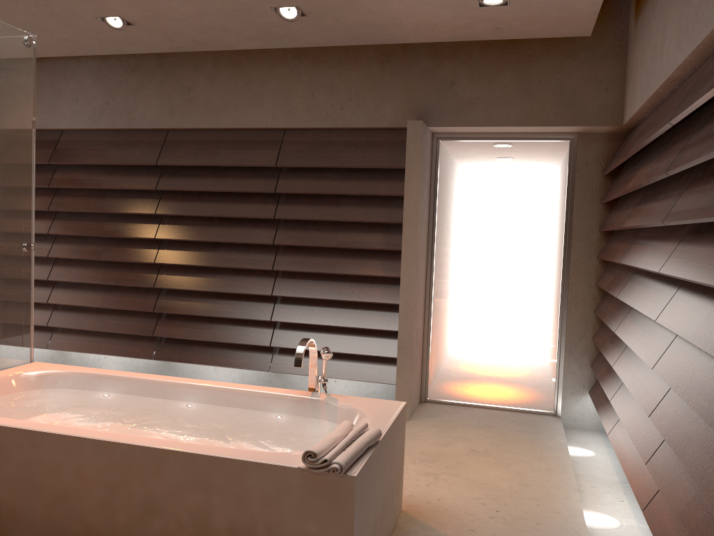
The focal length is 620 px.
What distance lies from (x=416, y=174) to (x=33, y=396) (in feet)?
8.36

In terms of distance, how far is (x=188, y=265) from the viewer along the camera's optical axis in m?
4.73

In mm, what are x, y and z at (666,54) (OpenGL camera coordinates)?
(1414, 974, -2827)

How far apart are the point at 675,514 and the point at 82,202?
15.1 ft

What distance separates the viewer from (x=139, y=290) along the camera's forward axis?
4925mm

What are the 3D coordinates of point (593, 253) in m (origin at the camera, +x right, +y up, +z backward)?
(1.64, 0.10, -4.29)

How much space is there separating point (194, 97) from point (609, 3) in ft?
9.78

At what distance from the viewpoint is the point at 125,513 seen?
214 cm

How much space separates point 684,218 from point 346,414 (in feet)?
5.00

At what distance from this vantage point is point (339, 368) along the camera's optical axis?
4.48 meters

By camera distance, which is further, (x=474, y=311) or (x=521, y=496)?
(x=474, y=311)

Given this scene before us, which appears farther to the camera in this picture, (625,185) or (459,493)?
(625,185)

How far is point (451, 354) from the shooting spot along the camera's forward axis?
4.60 metres

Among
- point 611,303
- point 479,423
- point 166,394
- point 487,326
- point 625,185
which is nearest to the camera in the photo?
point 166,394

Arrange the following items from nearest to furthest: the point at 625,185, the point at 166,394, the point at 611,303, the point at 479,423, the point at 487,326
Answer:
the point at 166,394
the point at 625,185
the point at 611,303
the point at 479,423
the point at 487,326

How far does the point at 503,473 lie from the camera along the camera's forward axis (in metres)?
3.31

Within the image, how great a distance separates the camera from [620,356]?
3.33 m

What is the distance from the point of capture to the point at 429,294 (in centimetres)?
462

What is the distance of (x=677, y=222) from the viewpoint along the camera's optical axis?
216 cm

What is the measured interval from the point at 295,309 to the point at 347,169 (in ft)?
3.59

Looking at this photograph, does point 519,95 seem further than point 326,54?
No

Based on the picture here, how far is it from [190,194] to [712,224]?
3696 mm

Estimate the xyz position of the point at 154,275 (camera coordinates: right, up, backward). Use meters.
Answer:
(-1.59, -0.06, -4.85)
